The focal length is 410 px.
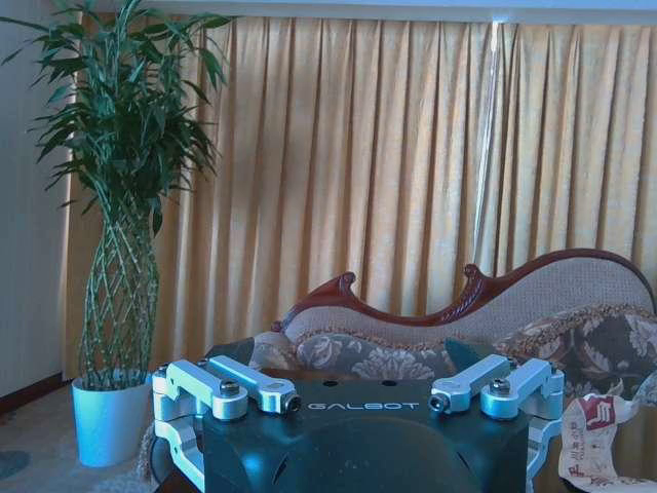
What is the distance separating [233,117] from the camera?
2.451m

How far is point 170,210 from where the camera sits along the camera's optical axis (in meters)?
2.487

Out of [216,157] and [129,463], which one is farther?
[216,157]

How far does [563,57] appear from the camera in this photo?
7.616 ft

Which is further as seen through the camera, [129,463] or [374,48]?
[374,48]

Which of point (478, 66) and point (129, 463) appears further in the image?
point (478, 66)

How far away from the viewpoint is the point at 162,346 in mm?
2511

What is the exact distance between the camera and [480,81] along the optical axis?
231.7cm

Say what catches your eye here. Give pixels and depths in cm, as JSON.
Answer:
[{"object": "wrapper", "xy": [594, 437], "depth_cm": 44.9}]

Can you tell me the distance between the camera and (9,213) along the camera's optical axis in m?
2.123

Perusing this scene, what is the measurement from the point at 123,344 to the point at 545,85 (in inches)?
105.01

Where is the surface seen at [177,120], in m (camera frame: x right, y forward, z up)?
(-0.685, 1.800, 0.588)

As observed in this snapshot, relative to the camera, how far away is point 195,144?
1.968m

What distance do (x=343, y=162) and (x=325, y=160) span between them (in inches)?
4.15

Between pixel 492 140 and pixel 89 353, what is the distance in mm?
2350

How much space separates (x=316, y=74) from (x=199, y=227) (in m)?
1.166

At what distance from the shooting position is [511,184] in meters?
2.357

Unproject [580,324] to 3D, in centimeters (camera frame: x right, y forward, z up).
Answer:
(96.3, 154.2, -27.6)
